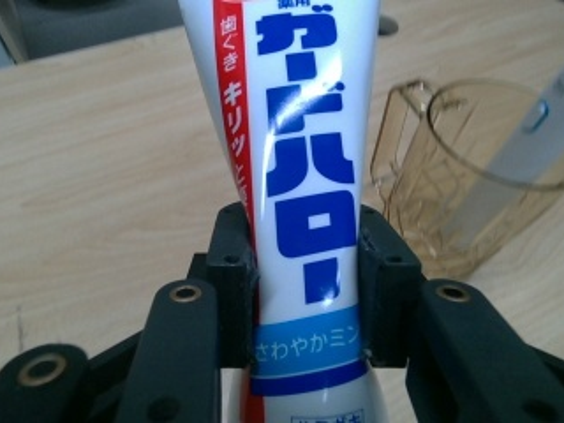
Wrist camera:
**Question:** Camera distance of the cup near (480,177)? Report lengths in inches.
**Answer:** around 7.2 in

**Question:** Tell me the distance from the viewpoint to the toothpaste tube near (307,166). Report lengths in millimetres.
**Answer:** around 87 mm

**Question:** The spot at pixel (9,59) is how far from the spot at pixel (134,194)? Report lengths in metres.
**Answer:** around 1.212 m

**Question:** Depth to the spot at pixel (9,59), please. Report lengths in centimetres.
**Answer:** around 112.2 cm

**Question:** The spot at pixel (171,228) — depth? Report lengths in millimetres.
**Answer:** around 263 mm

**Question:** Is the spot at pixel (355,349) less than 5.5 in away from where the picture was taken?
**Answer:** yes

